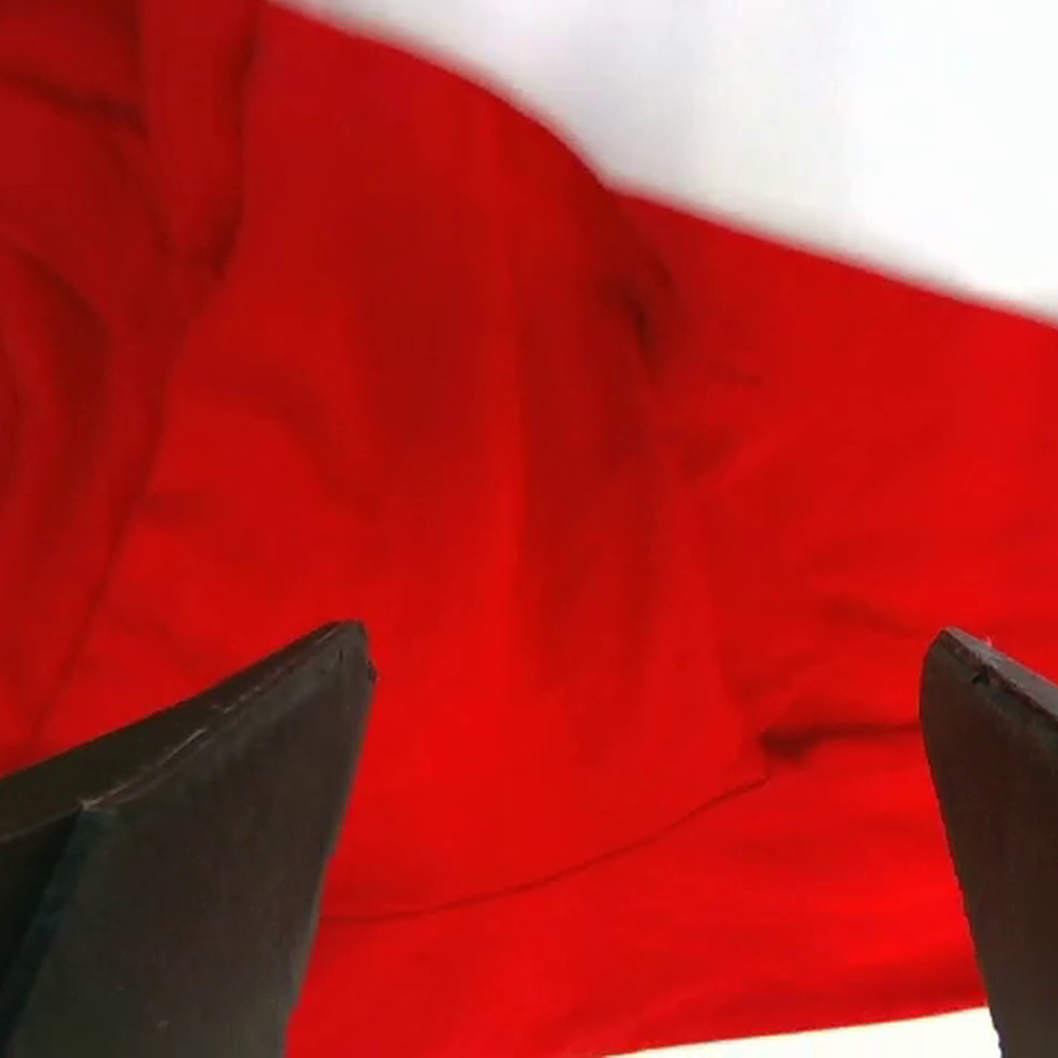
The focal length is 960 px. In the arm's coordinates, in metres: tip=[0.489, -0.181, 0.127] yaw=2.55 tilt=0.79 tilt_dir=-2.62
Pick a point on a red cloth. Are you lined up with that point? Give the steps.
Red cloth: at (318, 373)
Spot straight below the gripper: (475, 541)
Gap right in the image ≈ -0.036 m
Gap up in the image ≈ 0.041 m
Image right, in the arm's axes = (cos(yaw), sin(yaw)) = (cos(2.55), sin(2.55)) = (-0.830, 0.558)
Image up, in the arm's axes = (-sin(yaw), cos(yaw)) = (-0.558, -0.830)
Move = gap right * image right + gap up * image up = -0.036 * (-0.830, 0.558) + 0.041 * (-0.558, -0.830) = (0.007, -0.054) m
Goal = tip + move = (0.489, -0.181) + (0.007, -0.054) = (0.496, -0.235) m
Distance to move = sqrt(0.007^2 + (-0.054)^2) = 0.054 m
Lined up (within 0.02 m)? 0.054 >= 0.02, so no
